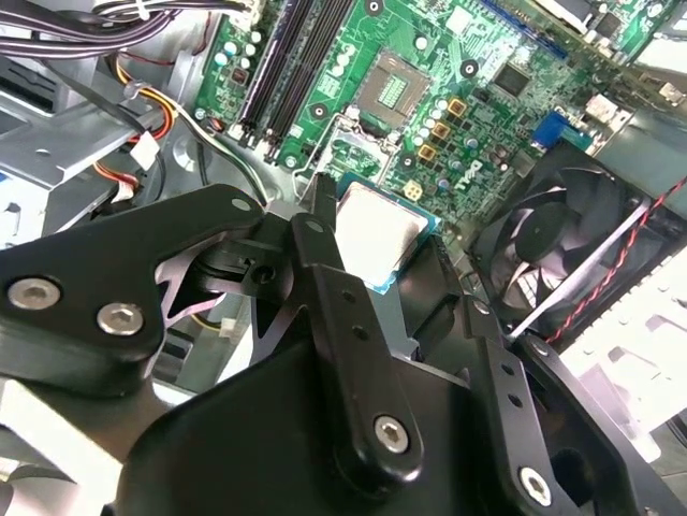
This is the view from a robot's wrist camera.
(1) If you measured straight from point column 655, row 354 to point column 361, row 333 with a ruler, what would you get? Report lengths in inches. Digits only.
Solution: 18.5
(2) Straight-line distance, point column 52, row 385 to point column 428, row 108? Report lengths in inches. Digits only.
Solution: 11.2
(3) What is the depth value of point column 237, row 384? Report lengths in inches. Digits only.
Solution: 2.6
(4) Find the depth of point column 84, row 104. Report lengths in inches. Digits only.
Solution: 9.6
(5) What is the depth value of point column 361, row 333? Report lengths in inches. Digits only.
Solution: 3.2
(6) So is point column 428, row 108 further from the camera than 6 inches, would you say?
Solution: Yes
